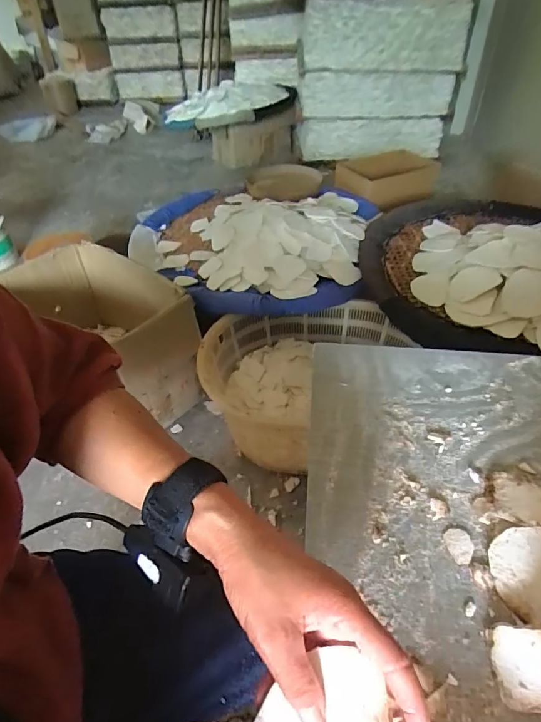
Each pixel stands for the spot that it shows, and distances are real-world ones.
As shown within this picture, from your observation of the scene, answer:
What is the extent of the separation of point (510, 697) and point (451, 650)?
4.3 cm

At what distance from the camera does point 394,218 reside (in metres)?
1.351

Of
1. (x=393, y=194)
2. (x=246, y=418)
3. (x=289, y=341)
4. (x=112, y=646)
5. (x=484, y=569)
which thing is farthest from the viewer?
(x=393, y=194)

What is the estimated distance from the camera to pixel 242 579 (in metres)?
0.245

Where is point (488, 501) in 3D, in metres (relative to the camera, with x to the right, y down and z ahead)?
(0.210, 0.136, 0.406)

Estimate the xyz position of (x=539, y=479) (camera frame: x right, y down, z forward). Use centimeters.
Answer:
(27.1, 12.0, 42.3)

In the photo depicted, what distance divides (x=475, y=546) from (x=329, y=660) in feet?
0.664

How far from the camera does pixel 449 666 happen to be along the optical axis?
0.318 m

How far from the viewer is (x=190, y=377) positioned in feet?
3.866

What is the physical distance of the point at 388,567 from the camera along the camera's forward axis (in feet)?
1.214

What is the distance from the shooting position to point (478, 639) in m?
0.330

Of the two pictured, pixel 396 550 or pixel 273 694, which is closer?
pixel 273 694

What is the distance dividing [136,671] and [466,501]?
0.352m

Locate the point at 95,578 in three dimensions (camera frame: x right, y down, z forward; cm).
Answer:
(-18.2, 22.6, 43.7)

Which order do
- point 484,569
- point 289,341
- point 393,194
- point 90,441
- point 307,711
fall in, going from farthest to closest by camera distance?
1. point 393,194
2. point 289,341
3. point 484,569
4. point 90,441
5. point 307,711

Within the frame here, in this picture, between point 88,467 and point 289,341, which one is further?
point 289,341

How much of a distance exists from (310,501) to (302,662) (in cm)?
18.2

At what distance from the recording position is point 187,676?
0.393 metres

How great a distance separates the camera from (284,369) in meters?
1.165

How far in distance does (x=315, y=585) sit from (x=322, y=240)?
105.6 centimetres

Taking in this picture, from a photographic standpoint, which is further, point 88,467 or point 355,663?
point 88,467

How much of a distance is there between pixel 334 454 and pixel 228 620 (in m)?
0.196

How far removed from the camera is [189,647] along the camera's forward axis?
0.407 metres
